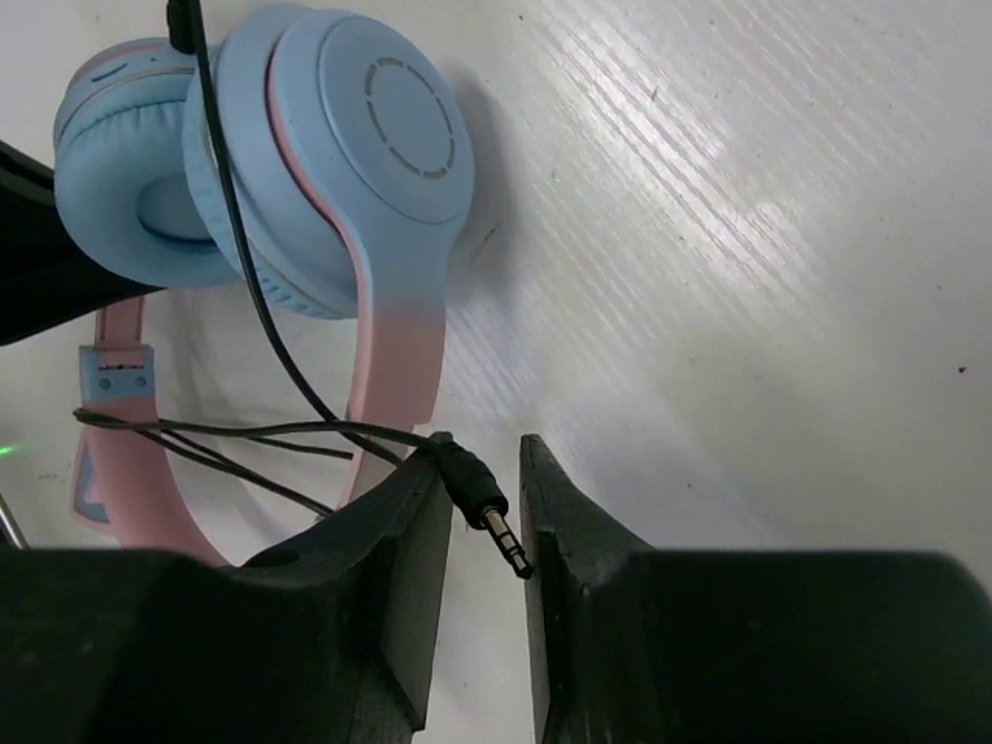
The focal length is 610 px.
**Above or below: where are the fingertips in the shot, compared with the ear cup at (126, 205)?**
below

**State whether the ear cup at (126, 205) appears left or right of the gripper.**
left

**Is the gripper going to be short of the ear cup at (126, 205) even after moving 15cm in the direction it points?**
no

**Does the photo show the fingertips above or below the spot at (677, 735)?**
above

